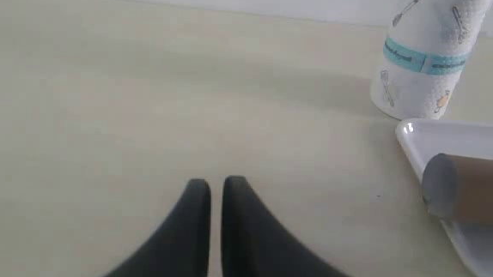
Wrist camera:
### Could you tell me the side and height adjustment to line the gripper up with the roll at (432, 23), in inches?
right 7.7, up 0.5

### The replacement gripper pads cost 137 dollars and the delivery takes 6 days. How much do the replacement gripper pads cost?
137 dollars

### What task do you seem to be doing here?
I can't tell for sure, but it may involve moving things to or from the tray on the table.

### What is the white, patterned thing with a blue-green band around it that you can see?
It looks like a paper towel roll

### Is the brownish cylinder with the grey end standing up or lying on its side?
It is lying on its side.

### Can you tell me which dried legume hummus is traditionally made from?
Chickpeas

